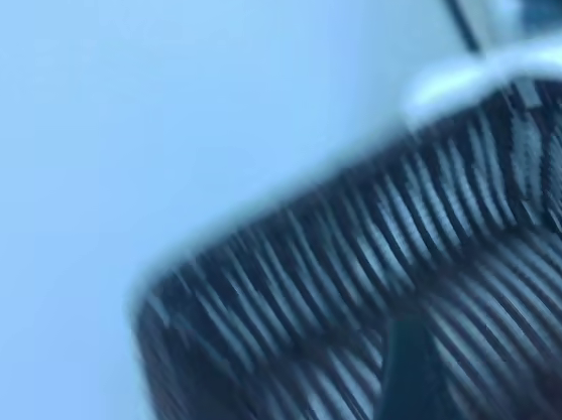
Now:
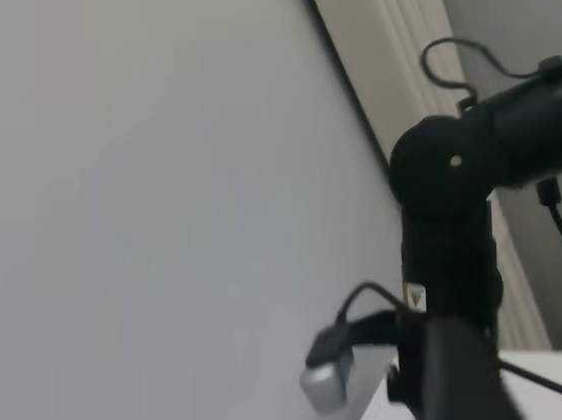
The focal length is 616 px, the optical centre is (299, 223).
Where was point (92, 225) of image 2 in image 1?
out of view
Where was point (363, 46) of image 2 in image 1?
out of view
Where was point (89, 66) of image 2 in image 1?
out of view
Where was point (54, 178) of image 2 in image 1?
out of view
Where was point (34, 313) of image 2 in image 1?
out of view
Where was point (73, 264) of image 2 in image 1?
out of view
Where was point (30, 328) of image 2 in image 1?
out of view
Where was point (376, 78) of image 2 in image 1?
out of view
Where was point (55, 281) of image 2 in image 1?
out of view
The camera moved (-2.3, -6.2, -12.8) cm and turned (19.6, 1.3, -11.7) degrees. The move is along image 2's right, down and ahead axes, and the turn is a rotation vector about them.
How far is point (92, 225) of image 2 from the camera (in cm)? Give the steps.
Same point in image 1: out of view, so can't triangulate
Estimated depth ≈ 60.0 cm
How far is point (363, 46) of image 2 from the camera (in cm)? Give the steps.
Same point in image 1: out of view, so can't triangulate
Estimated depth ≈ 93.5 cm
